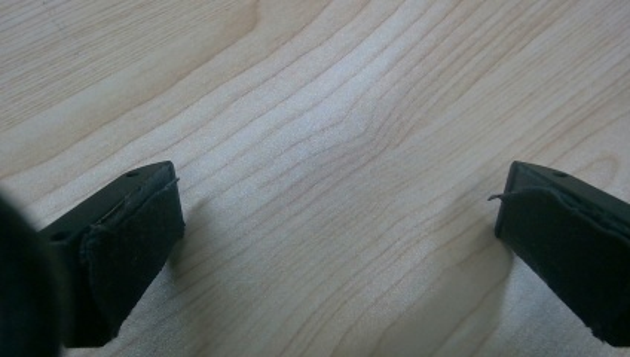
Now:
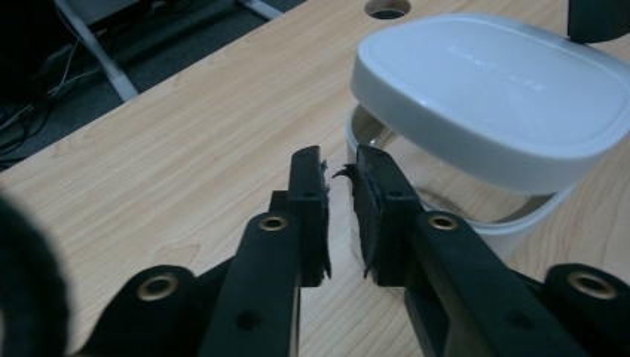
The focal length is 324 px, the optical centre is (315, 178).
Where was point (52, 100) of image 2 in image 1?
out of view
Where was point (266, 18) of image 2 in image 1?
out of view
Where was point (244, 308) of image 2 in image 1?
on the gripper
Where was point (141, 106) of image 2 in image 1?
out of view
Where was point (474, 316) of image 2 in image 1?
on the gripper
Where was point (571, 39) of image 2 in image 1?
moved
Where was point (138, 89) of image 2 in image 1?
out of view
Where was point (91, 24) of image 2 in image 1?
out of view
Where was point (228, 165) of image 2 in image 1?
out of view
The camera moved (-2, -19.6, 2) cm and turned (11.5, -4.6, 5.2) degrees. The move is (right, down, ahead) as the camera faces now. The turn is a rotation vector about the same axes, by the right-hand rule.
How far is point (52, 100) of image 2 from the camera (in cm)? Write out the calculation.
In image 1: out of view, so can't triangulate
Estimated depth ~ 140.9 cm
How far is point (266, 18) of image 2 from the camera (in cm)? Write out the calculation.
In image 1: out of view, so can't triangulate
Estimated depth ~ 157.2 cm
